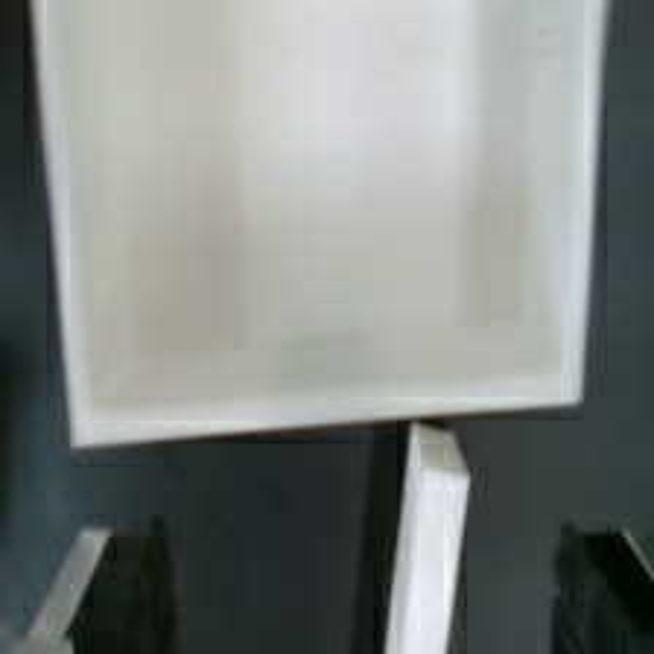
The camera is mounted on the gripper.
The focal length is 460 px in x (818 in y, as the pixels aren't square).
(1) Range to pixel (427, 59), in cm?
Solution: 21 cm
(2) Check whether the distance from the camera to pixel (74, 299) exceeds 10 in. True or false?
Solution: false
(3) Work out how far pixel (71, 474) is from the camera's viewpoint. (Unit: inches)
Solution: 9 in
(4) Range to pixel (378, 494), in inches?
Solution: 9 in
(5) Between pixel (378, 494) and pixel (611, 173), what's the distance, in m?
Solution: 0.14 m
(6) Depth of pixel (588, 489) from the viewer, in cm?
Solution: 24 cm
